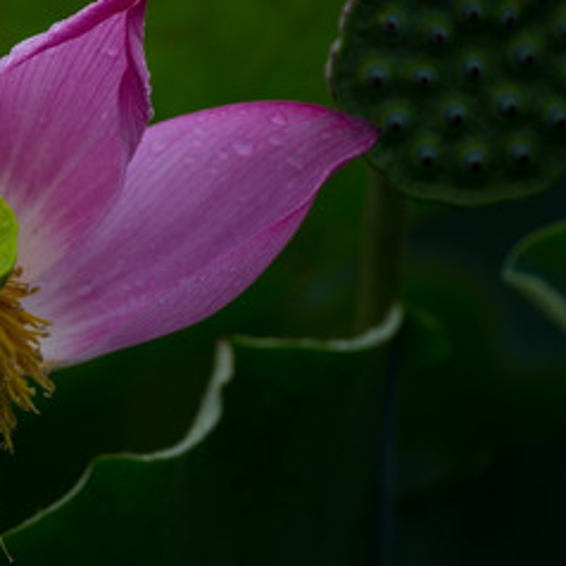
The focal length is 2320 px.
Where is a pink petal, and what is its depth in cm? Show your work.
Position in the image: (193, 224)
Edge pixels: (43, 348), (331, 110)
Span in pixels = √((331 - 43)² + (348 - 110)²) = 374 px
True span ≈ 8.8 cm
Distance = focal length · true span / span in pixels = 2320 · 8.8 / 374 = 54.6 cm
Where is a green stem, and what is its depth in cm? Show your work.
Position in the image: (381, 253)
Edge pixels: (372, 326), (386, 181)
Span in pixels = √((386 - 372)² + (326 - 181)²) = 146 px
True span ≈ 4.1 cm
Distance = focal length · true span / span in pixels = 2320 · 4.1 / 146 = 65.2 cm
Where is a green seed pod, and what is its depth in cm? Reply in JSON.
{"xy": [476, 65], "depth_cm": 59.4}
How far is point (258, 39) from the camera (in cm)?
79.5
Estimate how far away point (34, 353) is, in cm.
55.2
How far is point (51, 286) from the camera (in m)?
0.560
